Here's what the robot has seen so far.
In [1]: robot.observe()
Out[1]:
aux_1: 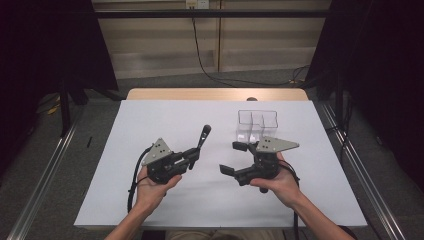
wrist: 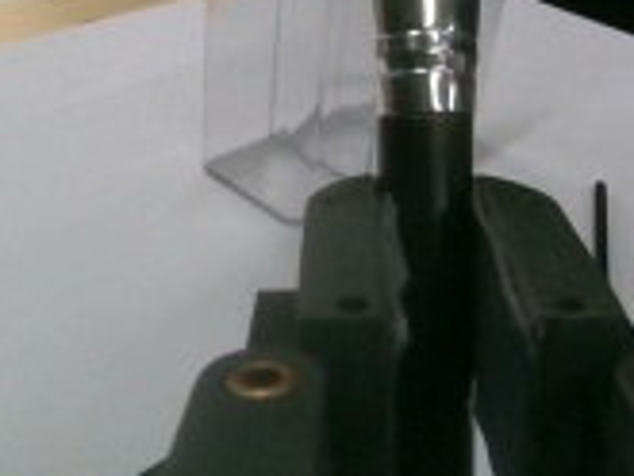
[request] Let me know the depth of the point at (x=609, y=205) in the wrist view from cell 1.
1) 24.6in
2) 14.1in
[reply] 2
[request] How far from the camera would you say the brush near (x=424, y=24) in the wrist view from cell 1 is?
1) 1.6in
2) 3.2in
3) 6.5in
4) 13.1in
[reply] 2
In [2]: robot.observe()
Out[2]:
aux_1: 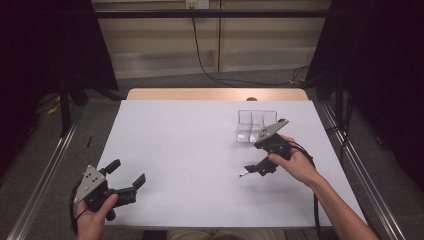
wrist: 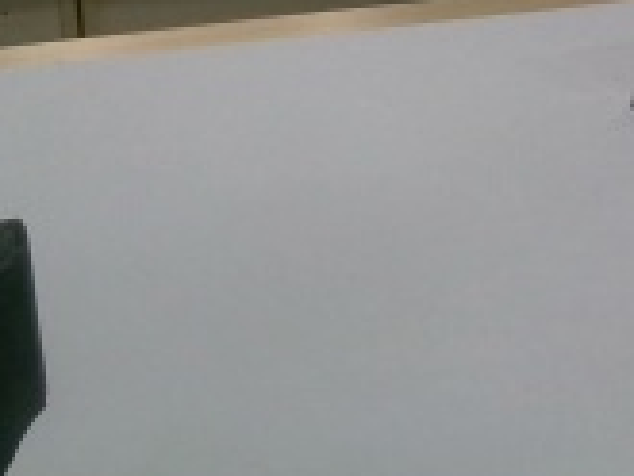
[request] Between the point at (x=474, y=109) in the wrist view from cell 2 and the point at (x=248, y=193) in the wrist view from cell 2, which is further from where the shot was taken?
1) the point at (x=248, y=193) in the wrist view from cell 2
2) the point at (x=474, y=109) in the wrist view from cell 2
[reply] 2
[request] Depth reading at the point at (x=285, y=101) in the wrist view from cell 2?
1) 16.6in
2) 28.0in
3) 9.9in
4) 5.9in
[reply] 1
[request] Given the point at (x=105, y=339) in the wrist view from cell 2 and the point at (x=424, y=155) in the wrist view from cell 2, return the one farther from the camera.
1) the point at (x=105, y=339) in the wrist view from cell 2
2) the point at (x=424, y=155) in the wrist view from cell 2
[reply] 2
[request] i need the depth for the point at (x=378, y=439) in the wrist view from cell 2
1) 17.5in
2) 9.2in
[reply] 2
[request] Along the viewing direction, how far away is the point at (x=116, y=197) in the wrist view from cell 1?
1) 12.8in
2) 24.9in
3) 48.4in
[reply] 1
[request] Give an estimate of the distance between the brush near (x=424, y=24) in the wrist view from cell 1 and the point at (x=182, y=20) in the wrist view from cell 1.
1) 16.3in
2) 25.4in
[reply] 1
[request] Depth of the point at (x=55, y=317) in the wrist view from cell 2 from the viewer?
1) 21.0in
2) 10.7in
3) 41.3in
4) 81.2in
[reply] 2
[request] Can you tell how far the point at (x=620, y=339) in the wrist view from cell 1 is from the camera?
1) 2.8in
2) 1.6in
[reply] 1
